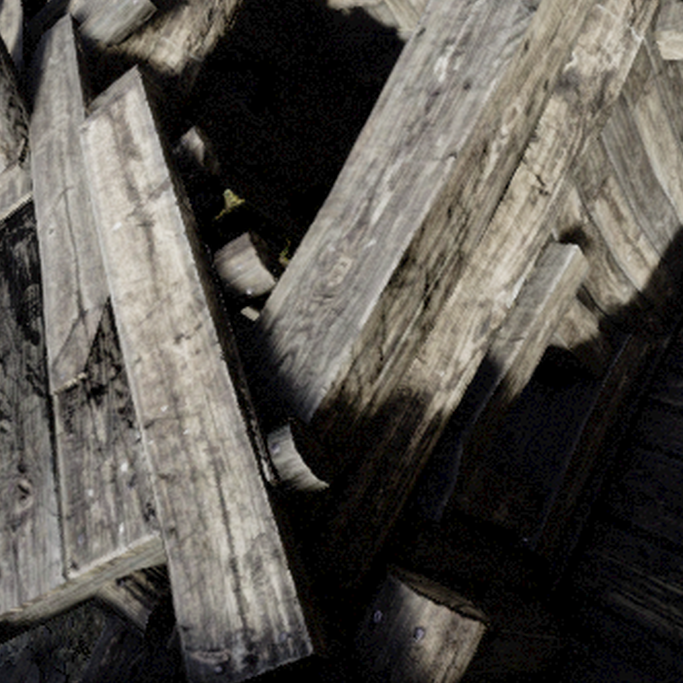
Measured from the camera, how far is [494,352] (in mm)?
3040

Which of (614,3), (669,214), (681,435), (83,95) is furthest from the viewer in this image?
(681,435)

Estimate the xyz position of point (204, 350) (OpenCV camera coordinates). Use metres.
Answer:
(-0.45, 0.03, 2.05)

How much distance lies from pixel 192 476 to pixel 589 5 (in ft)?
7.40

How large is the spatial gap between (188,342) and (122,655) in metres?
1.02

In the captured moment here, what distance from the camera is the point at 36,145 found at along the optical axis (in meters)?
3.21

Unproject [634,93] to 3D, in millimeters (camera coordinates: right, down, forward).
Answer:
(1276, -1117, 3327)

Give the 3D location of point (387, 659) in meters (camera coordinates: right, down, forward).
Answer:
(0.11, 0.86, 1.81)

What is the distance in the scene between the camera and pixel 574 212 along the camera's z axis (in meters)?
3.25

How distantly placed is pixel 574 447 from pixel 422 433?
5.63 ft

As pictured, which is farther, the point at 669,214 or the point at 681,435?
the point at 681,435

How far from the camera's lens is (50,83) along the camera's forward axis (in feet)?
11.2

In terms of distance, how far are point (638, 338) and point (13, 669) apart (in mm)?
10974

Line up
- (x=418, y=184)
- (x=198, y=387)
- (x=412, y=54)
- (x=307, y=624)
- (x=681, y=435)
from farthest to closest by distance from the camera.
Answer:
1. (x=681, y=435)
2. (x=412, y=54)
3. (x=418, y=184)
4. (x=198, y=387)
5. (x=307, y=624)

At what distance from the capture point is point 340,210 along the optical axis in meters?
2.36

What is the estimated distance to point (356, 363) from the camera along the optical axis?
7.10 ft

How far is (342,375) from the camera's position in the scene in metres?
2.12

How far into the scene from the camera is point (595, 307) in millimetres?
3821

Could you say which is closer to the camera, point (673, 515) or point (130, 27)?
point (130, 27)

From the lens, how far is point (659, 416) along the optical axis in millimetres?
4599

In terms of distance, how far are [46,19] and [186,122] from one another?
43.8 inches

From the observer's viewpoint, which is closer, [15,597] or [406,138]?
[15,597]

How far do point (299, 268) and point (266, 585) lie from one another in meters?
1.10
